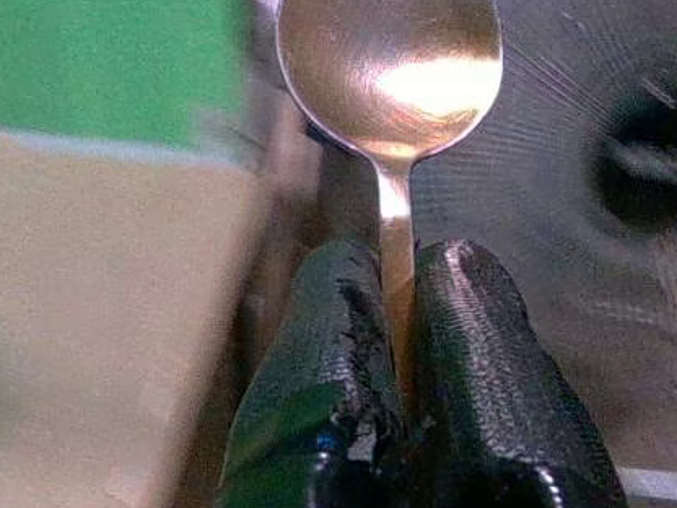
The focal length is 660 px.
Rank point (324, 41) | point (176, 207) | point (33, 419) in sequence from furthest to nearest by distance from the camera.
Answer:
1. point (176, 207)
2. point (33, 419)
3. point (324, 41)

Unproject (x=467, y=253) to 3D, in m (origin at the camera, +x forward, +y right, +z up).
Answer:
(0.091, 0.018, 0.000)

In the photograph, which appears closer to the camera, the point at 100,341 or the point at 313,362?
the point at 313,362

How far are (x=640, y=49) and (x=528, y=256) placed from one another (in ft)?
0.492

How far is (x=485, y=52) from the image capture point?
0.125 meters

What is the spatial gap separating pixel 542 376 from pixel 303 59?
0.251 feet

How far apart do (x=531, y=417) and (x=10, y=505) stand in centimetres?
22.9

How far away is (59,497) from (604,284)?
361 mm

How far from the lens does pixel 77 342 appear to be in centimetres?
29.4

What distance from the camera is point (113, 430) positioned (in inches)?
10.40

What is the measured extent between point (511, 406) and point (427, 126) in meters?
0.071

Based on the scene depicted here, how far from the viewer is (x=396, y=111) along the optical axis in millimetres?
122

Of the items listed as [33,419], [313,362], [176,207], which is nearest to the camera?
[313,362]

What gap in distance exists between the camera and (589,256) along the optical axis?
1.455 feet

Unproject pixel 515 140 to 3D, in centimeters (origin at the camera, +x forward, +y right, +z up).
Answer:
(41.3, 11.2, 7.1)

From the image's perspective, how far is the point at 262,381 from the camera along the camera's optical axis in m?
0.067

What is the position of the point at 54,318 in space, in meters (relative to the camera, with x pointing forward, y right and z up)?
(0.304, -0.129, -0.029)

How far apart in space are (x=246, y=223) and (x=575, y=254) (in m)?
0.224

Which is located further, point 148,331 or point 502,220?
point 502,220

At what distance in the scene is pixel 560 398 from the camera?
0.216 ft

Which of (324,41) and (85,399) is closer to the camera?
(324,41)

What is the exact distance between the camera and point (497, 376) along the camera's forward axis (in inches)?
2.60

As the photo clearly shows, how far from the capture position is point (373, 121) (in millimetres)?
121
